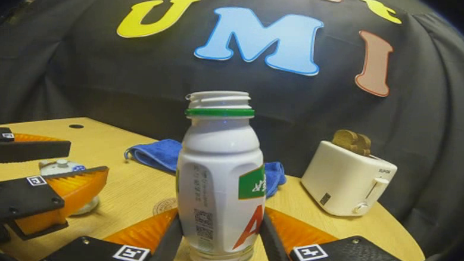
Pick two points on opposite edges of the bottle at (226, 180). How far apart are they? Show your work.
Actual size ≈ 5.1 cm
Opposite edges: (176, 180), (265, 180)
Size in pixels = 265 − 176 = 89 px
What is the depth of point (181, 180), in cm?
11.1
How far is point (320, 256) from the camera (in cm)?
6.5
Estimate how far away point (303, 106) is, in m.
0.450
